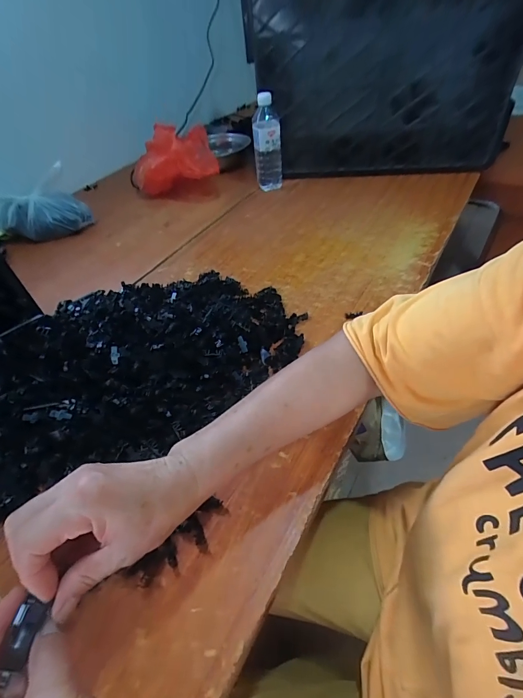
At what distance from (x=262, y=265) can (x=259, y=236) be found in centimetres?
12.2

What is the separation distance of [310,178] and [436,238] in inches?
16.97

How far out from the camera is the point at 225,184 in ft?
3.080

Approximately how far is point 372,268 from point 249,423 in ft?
1.627

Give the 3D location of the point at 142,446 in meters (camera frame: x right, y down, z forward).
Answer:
(-0.148, 0.121, 0.435)

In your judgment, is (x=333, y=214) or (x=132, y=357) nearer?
(x=132, y=357)

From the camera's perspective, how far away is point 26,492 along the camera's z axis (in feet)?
1.340

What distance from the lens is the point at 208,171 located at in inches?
35.82

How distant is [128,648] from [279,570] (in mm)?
151

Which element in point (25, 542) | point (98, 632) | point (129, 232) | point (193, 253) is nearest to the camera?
point (25, 542)

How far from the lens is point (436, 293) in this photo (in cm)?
29.4

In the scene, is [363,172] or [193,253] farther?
[363,172]

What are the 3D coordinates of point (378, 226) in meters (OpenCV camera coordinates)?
(0.264, -0.276, 0.788)

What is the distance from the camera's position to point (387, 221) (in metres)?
0.802

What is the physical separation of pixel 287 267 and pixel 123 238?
1.373ft

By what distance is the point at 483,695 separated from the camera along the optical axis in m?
0.215

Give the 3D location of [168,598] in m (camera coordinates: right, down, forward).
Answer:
(-0.090, 0.243, 0.340)

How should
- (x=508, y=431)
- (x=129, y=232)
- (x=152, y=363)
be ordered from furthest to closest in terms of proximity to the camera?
(x=129, y=232) → (x=152, y=363) → (x=508, y=431)

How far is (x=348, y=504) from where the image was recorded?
18.39 inches

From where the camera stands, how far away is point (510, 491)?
24.0cm

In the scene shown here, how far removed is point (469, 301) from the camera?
0.852 feet

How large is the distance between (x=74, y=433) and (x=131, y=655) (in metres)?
0.239
